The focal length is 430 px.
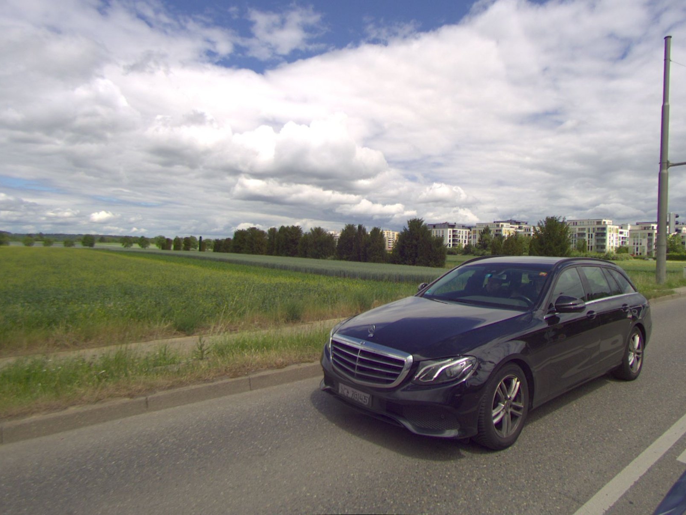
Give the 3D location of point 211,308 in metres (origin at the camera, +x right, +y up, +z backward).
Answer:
(-3.88, -1.46, -12.87)

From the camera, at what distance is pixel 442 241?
4510 cm

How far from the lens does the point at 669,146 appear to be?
17953 mm

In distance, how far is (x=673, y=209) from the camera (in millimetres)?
17882

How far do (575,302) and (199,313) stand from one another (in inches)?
401

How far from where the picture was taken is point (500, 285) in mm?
5315

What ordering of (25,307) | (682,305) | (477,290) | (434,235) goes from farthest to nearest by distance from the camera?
(434,235)
(682,305)
(25,307)
(477,290)

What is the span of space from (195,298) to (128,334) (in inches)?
111

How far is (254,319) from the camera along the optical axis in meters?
12.9

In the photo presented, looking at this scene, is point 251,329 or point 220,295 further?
point 220,295

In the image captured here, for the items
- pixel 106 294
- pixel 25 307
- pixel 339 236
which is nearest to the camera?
pixel 25 307

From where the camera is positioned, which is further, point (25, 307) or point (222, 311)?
point (222, 311)

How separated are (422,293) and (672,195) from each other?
19.0 metres

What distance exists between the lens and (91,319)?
35.1 feet

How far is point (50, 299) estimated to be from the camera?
1315 centimetres

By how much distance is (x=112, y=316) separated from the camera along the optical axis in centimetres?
1115

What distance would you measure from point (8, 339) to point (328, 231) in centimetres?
5707

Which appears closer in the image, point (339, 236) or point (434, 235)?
point (434, 235)

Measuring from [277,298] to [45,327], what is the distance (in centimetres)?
644

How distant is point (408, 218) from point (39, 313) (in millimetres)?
41541

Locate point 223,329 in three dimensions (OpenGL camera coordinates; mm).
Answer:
(-3294, -1914, -11958)

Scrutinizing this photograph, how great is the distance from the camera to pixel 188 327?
11628 mm

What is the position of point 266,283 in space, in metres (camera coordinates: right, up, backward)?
(-3.30, -1.10, -18.67)
